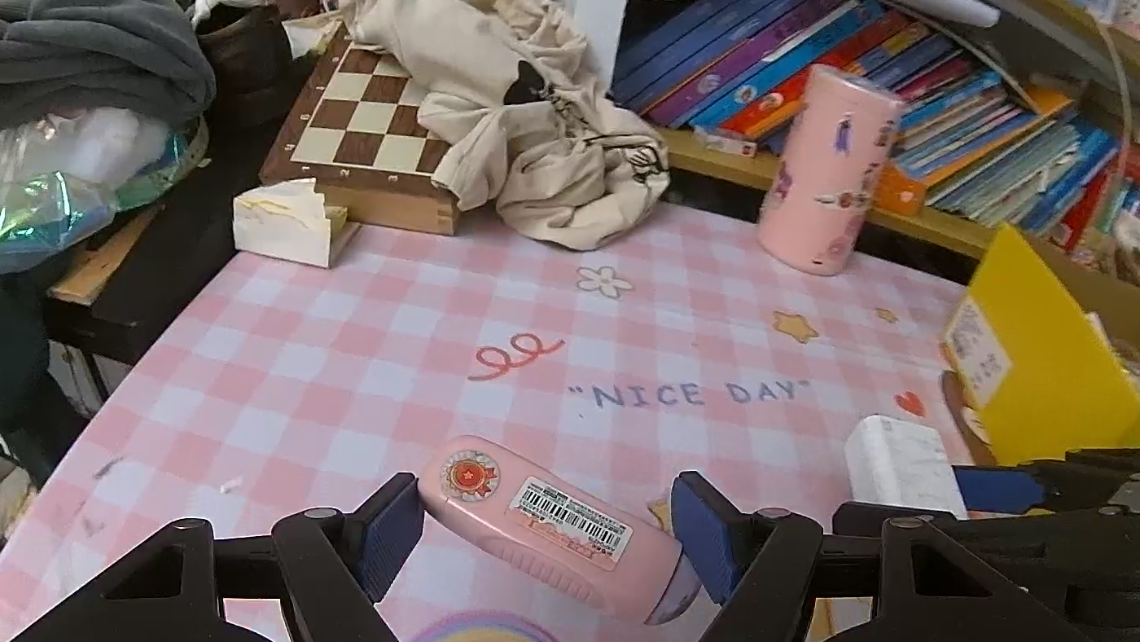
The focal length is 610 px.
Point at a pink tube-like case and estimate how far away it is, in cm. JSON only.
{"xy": [506, 505], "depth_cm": 13.7}
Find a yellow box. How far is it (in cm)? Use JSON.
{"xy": [1049, 391], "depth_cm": 28.8}
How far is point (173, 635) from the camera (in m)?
0.06
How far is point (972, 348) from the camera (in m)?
0.39
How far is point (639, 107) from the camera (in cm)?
57.1
